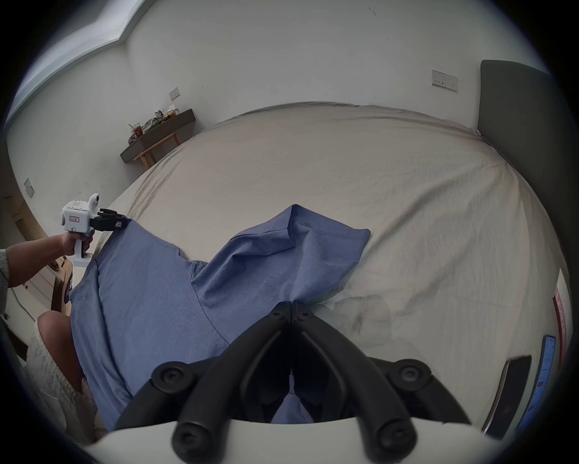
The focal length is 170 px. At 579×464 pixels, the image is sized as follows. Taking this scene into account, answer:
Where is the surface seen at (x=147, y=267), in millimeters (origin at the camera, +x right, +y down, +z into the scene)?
(-245, 61, 228)

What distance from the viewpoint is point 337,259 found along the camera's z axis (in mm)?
172

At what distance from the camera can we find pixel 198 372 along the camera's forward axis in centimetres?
4.6

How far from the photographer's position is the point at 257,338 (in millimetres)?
67

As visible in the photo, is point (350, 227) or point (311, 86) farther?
point (311, 86)

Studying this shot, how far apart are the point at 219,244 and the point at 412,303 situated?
0.247 meters

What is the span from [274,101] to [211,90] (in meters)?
0.601

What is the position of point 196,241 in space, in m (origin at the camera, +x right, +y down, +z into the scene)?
(-0.145, 0.015, 0.246)

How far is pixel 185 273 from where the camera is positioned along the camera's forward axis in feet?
0.672

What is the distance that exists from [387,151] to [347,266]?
321 millimetres

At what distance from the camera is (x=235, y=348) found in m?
0.059

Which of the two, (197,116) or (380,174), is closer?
(380,174)

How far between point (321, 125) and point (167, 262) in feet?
1.994

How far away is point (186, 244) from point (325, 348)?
263 mm

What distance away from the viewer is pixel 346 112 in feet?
2.128

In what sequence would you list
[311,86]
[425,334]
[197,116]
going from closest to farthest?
[425,334] < [311,86] < [197,116]

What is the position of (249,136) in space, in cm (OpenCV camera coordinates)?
(-15.1, -37.0, 59.1)

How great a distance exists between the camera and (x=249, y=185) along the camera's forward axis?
323 millimetres

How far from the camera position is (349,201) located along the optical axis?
23.8 cm

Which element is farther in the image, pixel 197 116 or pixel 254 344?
pixel 197 116

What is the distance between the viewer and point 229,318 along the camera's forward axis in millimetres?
153

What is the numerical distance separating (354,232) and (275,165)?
249mm

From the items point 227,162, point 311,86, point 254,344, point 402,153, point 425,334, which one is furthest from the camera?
point 311,86
